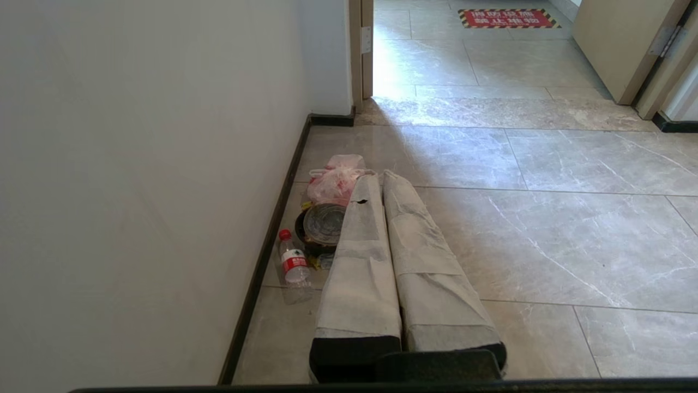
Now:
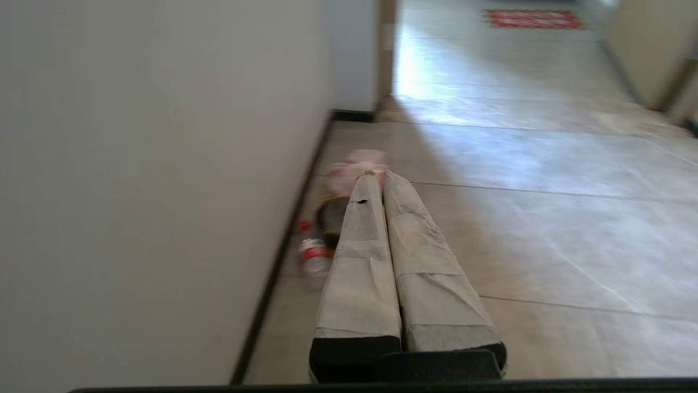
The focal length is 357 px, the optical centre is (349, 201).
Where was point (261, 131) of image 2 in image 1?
[235, 141]
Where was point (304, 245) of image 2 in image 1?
[286, 255]
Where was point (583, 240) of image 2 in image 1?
[562, 237]
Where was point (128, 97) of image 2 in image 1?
[82, 115]
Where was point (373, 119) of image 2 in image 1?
[351, 123]
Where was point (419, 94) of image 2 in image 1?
[397, 96]
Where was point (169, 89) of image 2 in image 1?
[130, 104]
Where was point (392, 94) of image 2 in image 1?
[371, 97]
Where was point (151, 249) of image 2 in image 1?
[116, 274]
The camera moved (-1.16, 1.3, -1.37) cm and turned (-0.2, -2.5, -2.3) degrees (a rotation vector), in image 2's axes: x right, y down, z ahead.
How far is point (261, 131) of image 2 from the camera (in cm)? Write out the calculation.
In image 1: (235, 141)
Lens distortion: small
With the camera's turn undone = (235, 141) rotated by (0.2, 2.5, 2.3) degrees = (254, 136)
Disparity in x = 254 − 261 = -7 px, too small to triangulate
Depth by eye ≈ 76.7 cm
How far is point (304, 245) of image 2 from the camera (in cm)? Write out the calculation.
In image 1: (286, 255)
Lens distortion: small
With the camera's turn undone = (286, 255) rotated by (0.2, 2.5, 2.3) degrees = (300, 251)
Disparity in y = 251 − 245 = 6 px, too small to triangulate
Depth by eye ≈ 92.3 cm
